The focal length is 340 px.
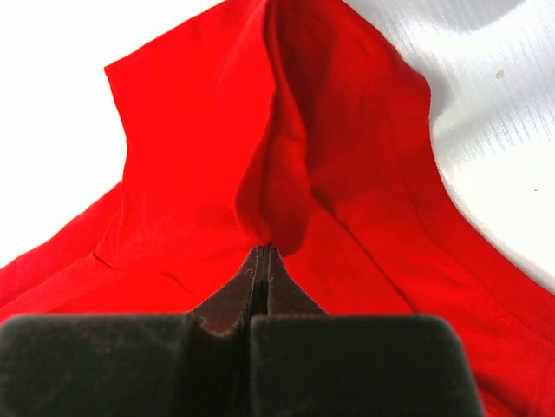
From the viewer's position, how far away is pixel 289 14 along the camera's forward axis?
176 mm

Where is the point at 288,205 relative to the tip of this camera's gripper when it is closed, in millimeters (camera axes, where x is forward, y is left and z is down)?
(66, -11, -23)

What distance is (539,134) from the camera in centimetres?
15.6

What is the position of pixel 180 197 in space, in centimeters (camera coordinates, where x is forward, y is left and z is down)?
(25.0, 7.3, -0.9)

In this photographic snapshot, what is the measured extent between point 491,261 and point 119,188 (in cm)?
26.6

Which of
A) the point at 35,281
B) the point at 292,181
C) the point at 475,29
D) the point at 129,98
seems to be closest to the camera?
the point at 475,29

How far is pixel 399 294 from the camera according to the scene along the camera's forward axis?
20.9 cm

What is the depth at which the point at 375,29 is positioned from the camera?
0.164 meters

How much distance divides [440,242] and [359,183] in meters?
0.055

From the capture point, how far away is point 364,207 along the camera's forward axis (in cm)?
19.9

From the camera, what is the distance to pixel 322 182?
20.4cm

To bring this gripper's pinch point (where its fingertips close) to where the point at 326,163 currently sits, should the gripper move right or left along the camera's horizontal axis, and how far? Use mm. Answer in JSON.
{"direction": "right", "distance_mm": 33}

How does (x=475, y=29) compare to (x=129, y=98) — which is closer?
(x=475, y=29)

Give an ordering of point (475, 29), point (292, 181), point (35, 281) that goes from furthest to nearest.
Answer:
point (35, 281) → point (292, 181) → point (475, 29)

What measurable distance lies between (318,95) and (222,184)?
0.289ft

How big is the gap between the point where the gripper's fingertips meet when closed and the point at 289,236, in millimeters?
72

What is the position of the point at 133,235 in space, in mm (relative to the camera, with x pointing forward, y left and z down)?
(274, 119, 21)

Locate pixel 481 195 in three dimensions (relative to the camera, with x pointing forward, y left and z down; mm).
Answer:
(174, -104, -8)

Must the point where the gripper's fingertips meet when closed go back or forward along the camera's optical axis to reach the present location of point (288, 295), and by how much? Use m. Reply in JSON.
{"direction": "back", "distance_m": 0.057}

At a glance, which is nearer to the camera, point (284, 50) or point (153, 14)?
point (284, 50)

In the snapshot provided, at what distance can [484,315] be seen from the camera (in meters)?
0.191

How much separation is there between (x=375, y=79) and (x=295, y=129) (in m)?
0.050

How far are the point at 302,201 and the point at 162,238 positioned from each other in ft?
0.382

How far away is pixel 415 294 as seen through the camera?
0.204m

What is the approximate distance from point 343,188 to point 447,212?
2.25 inches

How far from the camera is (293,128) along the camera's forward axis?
0.637ft
